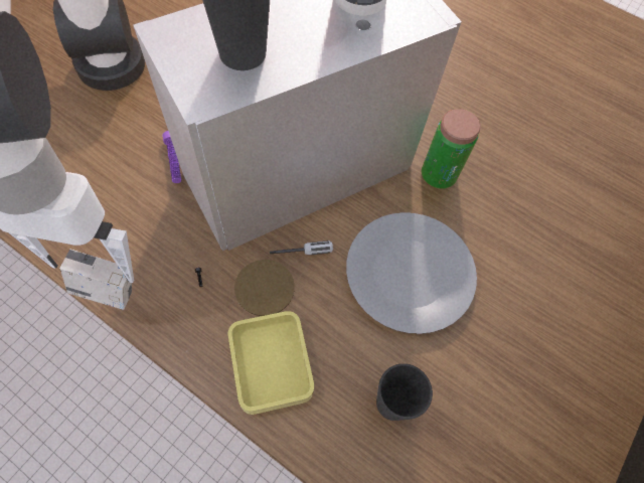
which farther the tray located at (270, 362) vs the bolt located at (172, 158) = bolt
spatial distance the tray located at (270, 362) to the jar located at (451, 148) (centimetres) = 42.6
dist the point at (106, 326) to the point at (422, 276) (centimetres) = 123.6
